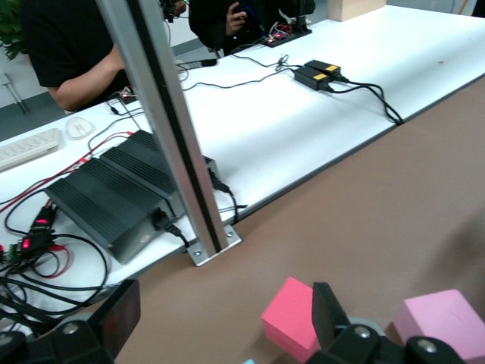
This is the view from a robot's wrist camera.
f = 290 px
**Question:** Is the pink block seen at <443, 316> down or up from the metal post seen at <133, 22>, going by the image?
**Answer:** down

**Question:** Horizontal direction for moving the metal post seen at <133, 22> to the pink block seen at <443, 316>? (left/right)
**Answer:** right

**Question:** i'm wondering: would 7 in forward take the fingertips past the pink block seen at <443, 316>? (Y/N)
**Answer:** Y

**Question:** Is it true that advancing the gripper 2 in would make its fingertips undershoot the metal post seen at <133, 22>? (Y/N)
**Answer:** Y

